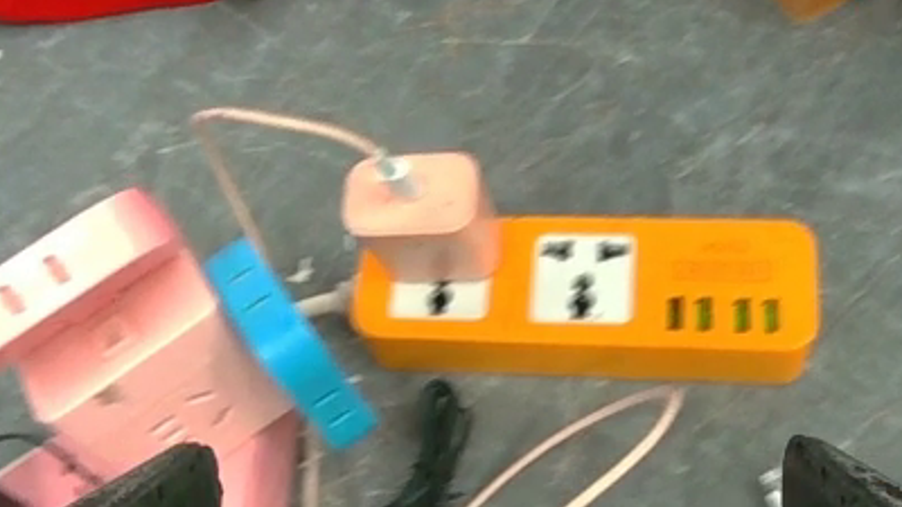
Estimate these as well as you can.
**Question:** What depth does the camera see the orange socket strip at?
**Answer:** 332 millimetres

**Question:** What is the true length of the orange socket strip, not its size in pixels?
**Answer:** 157 millimetres

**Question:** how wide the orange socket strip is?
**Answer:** 55 millimetres

